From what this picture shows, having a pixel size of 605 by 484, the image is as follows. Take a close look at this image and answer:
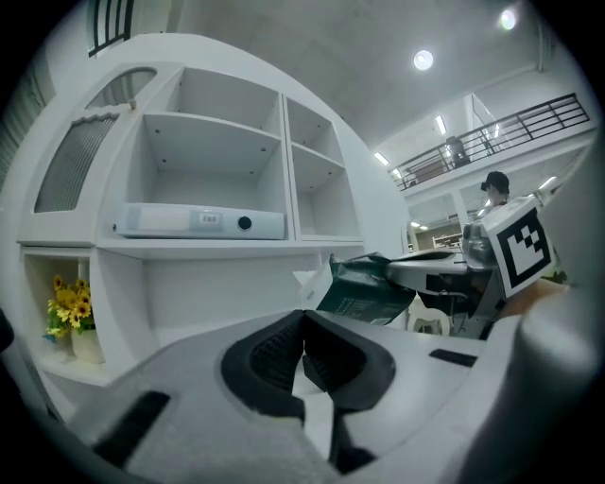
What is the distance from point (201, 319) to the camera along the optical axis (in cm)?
36.8

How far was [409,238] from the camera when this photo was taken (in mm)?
1637

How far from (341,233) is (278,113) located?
51.4cm

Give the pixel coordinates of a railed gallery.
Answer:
(492,133)

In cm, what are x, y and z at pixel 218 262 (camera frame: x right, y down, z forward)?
(-28.3, 7.1, 43.9)

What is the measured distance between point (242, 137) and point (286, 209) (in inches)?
10.09

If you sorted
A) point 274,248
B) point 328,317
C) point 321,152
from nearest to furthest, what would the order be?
1. point 328,317
2. point 274,248
3. point 321,152

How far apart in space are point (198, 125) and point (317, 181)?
1.607 feet

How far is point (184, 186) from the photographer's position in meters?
0.399

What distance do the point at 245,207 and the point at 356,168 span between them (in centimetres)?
107.9

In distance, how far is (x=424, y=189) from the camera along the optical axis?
9.578ft

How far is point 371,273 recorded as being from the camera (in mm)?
159

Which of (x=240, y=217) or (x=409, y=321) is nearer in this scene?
(x=240, y=217)

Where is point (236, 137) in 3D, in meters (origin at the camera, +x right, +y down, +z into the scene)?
(-0.187, -0.295, 0.331)

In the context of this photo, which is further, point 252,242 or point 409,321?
point 409,321

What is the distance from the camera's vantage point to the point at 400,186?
11.880 feet

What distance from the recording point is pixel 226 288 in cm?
43.5

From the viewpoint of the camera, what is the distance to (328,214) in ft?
2.042
